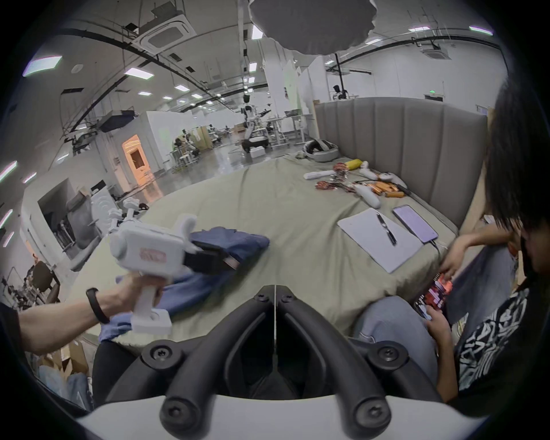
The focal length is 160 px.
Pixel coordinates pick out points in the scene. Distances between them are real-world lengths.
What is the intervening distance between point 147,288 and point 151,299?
1.8 centimetres

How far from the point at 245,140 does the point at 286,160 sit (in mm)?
3471

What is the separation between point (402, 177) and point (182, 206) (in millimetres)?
1092

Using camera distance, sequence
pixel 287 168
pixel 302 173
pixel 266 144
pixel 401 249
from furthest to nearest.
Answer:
pixel 266 144 > pixel 287 168 > pixel 302 173 > pixel 401 249

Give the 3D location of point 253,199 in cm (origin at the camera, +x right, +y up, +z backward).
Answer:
(-9.1, 9.1, -69.1)

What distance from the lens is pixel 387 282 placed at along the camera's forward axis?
0.273 m

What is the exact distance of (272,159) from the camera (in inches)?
45.53

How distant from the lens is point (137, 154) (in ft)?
16.896

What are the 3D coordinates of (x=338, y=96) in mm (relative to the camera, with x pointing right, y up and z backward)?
(1900, 3706, -3738)

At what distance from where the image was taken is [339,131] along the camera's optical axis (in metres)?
0.838

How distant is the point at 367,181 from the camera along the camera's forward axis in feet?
2.002

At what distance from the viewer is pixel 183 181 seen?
369.4 cm

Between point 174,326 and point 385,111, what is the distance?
38.51 inches

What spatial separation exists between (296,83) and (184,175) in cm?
388.8

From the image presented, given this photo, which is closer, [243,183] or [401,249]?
[401,249]

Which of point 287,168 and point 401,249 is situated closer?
point 401,249

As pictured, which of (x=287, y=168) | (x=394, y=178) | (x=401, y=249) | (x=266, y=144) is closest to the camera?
(x=401, y=249)

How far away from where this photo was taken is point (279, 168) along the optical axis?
37.57 inches

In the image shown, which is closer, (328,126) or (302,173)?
(302,173)

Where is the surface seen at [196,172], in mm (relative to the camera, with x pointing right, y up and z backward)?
(-2125, 1300, -3991)

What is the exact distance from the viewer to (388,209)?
454mm

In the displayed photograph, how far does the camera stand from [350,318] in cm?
25.3

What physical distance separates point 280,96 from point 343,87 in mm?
4959
